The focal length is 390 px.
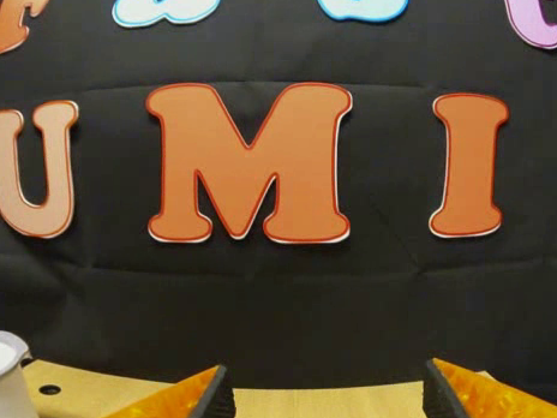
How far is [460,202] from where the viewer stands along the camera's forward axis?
622 mm

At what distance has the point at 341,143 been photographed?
0.618 metres

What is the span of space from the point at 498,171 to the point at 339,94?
1.102 ft

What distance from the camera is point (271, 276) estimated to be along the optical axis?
2.135ft

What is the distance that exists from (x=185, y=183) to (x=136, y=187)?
95 mm

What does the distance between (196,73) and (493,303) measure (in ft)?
2.429

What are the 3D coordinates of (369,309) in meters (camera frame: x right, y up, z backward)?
(0.160, -0.206, -0.655)

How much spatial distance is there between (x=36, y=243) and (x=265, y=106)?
0.542 metres

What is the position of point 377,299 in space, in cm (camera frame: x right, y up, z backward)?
(17.4, -18.6, -65.2)

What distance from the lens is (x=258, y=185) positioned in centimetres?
62.2

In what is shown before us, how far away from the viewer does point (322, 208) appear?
62.8 centimetres

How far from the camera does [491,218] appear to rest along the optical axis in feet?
2.047

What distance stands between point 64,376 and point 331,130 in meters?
0.809

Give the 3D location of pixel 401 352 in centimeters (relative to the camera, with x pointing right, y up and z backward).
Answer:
(23.1, -31.7, -66.5)

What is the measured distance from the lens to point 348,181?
2.054 feet

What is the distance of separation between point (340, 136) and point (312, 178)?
0.092 metres

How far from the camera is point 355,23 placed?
23.59 inches

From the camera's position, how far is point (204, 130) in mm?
612
